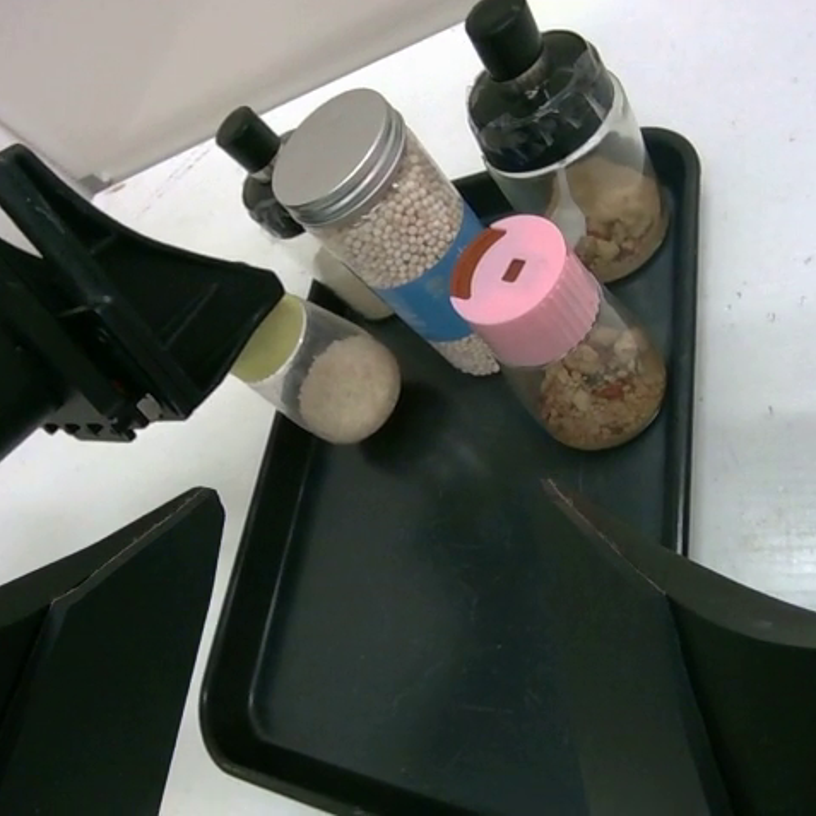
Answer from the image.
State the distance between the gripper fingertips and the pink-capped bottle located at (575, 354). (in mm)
132 mm
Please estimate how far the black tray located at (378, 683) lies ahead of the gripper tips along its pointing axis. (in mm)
27 mm
